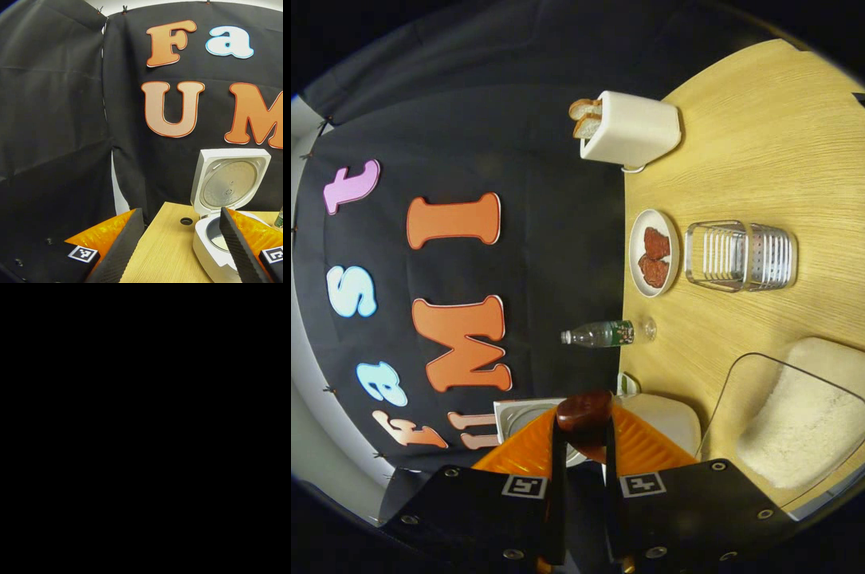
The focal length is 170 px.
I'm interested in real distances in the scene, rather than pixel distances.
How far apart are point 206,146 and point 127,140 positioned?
1.531ft

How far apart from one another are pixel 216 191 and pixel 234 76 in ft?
1.867

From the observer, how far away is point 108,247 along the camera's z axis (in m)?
0.084

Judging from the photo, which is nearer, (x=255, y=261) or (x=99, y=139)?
(x=255, y=261)

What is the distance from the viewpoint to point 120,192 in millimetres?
1081

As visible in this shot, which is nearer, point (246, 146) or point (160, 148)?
point (246, 146)

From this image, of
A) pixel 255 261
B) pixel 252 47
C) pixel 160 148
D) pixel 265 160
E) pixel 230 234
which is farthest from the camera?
pixel 160 148

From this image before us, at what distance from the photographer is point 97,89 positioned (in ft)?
2.860

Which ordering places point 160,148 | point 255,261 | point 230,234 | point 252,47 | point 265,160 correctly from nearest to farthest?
point 255,261
point 230,234
point 265,160
point 252,47
point 160,148

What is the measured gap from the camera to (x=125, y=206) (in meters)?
1.106

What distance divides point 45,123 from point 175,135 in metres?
0.598

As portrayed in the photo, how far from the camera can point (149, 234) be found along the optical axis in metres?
0.575

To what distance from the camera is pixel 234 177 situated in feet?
1.326

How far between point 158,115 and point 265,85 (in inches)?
21.59

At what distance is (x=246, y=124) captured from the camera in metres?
0.607

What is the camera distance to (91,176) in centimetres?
80.7

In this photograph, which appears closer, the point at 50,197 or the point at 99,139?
the point at 50,197

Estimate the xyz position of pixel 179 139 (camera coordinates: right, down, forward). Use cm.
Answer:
(19.1, -0.9, 80.2)

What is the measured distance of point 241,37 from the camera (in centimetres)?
53.1

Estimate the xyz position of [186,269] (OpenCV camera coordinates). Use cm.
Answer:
(10.9, 46.6, 35.7)

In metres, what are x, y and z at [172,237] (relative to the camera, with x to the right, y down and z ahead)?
(0.099, 0.437, 0.542)

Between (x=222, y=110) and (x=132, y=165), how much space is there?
0.656 metres

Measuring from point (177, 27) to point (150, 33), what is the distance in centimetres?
16.6
